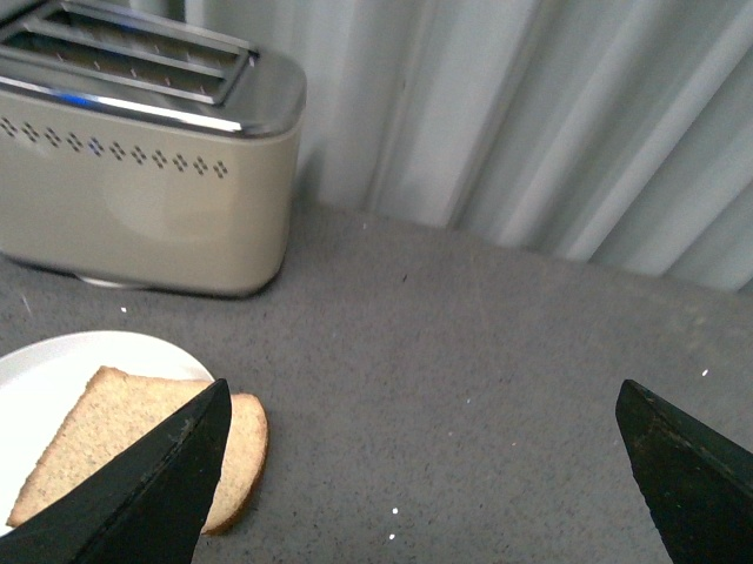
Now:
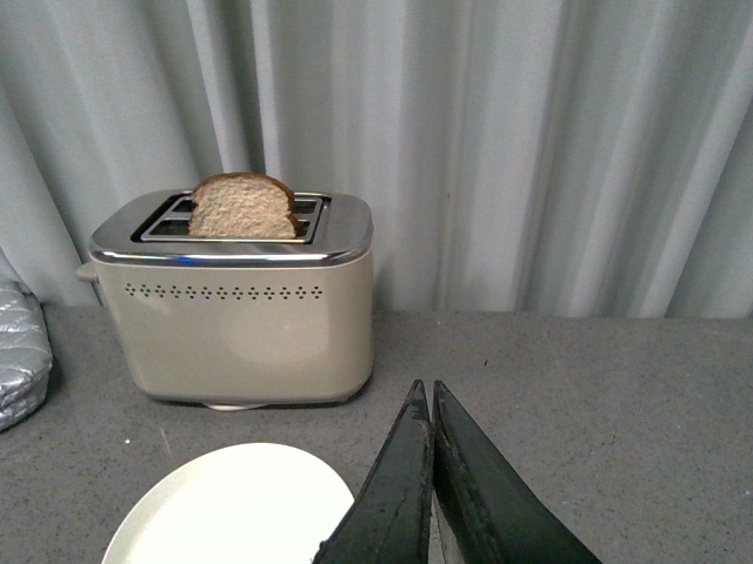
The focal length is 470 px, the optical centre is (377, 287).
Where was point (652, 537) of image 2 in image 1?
[523, 475]
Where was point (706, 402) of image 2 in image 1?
[604, 353]
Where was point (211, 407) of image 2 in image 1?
[83, 279]
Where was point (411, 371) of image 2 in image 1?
[323, 275]
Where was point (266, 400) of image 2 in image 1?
[150, 282]
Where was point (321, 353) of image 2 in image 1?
[221, 241]
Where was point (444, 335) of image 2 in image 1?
[367, 240]
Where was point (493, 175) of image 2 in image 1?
[458, 71]
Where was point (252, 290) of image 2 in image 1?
[137, 151]
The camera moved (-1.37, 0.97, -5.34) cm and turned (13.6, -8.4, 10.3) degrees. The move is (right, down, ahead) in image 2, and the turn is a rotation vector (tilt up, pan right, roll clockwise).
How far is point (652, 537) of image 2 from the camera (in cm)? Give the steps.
In image 1: (523, 475)
Lens distortion: small
With the camera's turn undone = (523, 475) rotated by (-13.6, 8.4, -10.3) degrees = (680, 596)
Disparity in y = 596 - 537 = 59 px
Pixels from centre = 596 - 287 = 309 px
Depth = (focal length · move down - pixels from centre · move ahead) / disparity = (470 · 0.97 - 309 · (-5.34)) / 59 = (455.9 - (-1650.06)) / 59 = 2105.96 / 59 = 35.7 cm
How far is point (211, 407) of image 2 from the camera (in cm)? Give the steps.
In image 1: (83, 279)
Lens distortion: small
With the camera's turn undone = (83, 279) rotated by (-13.6, 8.4, -10.3) degrees = (176, 433)
Disparity in x = 176 - 211 = -35 px
Pixels from centre = 176 - 377 = -201 px
Depth = (focal length · move right - pixels from centre · move ahead) / disparity = (470 · (-1.37) - (-201) · (-5.34)) / (-35) = (-643.9 - 1073.34) / (-35) = -1717.24 / (-35) = 49.1 cm
